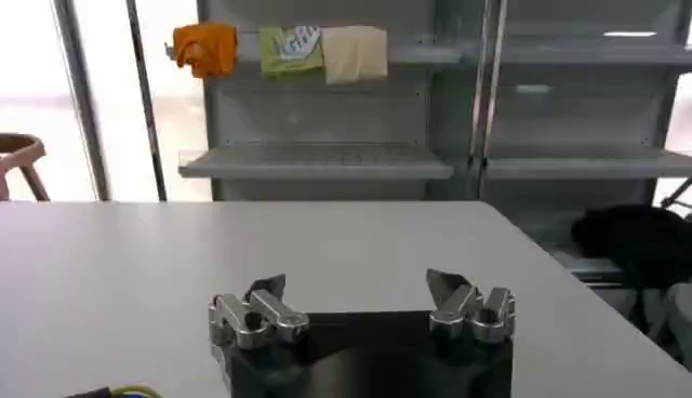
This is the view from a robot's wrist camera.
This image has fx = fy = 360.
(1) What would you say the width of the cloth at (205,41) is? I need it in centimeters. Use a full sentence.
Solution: The true width of the cloth at (205,41) is 18.5 cm.
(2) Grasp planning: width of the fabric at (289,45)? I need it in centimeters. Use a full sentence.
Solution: The fabric at (289,45) measures 18.1 cm across.
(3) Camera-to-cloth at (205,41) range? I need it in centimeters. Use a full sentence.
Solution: The camera sees the cloth at (205,41) at a depth of 104.5 cm.
